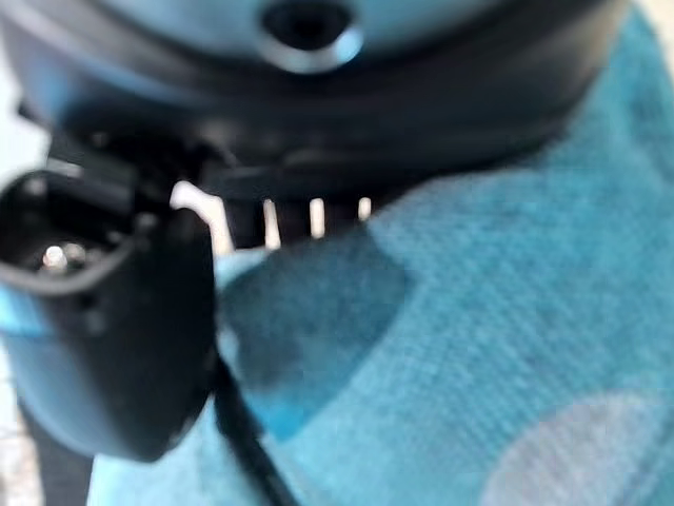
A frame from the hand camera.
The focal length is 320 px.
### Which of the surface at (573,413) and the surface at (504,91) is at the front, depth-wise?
The surface at (504,91).

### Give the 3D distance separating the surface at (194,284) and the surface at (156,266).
0.4 in.

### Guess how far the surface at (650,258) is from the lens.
2.6 in.

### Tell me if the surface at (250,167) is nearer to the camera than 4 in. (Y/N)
Y.

